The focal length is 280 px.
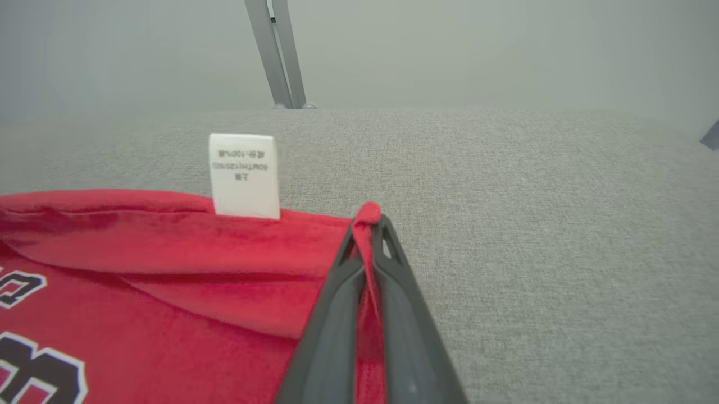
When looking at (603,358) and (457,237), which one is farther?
(457,237)

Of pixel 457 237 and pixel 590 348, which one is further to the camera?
pixel 457 237

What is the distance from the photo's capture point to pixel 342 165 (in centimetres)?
23.4

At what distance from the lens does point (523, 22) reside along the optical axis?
48.8cm

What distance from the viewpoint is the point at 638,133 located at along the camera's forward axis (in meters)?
0.267

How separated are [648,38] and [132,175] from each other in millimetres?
822

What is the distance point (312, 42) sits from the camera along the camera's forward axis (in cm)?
55.1

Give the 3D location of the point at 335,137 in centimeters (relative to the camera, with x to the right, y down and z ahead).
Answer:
(-2.2, -6.2, 27.3)

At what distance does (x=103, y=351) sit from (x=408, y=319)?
159mm

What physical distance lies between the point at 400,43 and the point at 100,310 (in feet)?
1.893

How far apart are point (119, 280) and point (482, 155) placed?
273 mm

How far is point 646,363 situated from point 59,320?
0.296 meters

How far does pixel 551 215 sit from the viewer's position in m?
0.186

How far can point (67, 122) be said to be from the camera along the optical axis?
35.3 centimetres

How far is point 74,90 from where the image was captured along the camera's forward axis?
0.665 m

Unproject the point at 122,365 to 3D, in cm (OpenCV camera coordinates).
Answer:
(-11.1, 7.8, 12.5)

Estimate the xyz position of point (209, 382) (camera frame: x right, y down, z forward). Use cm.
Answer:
(-6.6, 8.1, 12.0)

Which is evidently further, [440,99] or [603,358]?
[440,99]

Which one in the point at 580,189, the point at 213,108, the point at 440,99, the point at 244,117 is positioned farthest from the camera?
the point at 213,108

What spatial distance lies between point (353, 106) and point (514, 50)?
337mm

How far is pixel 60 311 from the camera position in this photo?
144mm

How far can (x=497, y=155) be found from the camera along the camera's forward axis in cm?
23.8

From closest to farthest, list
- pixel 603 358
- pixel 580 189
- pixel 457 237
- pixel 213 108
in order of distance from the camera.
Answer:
pixel 603 358 < pixel 457 237 < pixel 580 189 < pixel 213 108
